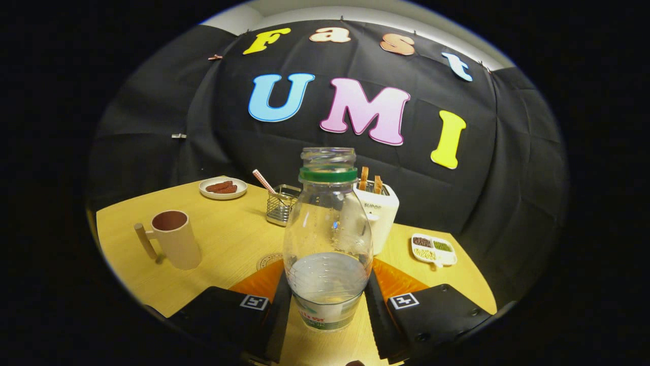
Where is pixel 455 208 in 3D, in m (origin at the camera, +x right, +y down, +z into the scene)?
(0.572, 0.098, 0.594)

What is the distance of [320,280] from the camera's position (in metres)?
0.089

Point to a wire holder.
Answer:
[280, 203]

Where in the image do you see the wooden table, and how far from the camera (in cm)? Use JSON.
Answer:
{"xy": [228, 238], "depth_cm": 31.0}

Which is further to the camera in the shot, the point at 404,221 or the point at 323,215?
the point at 404,221

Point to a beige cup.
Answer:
(173, 238)

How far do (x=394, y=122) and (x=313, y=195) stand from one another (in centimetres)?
62.5

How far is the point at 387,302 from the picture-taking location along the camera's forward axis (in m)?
0.070

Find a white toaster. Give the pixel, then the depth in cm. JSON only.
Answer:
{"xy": [380, 213], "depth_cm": 31.4}

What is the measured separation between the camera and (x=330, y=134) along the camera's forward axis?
62.7 centimetres

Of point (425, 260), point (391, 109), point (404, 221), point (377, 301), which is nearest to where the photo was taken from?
point (377, 301)

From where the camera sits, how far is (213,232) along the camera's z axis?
31.4 centimetres

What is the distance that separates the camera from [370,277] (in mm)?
104

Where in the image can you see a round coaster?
(267,260)

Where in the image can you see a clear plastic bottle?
(328, 238)

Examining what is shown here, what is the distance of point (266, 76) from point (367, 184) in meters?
0.795

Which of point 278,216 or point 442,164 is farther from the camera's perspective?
point 442,164

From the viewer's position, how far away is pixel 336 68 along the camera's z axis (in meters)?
0.550

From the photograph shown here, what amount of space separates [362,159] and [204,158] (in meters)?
0.941

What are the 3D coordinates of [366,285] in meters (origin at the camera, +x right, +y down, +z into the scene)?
(0.027, 0.079, 0.099)

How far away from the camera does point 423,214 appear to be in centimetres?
62.9

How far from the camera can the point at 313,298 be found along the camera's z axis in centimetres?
9.0

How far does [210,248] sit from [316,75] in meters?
0.814
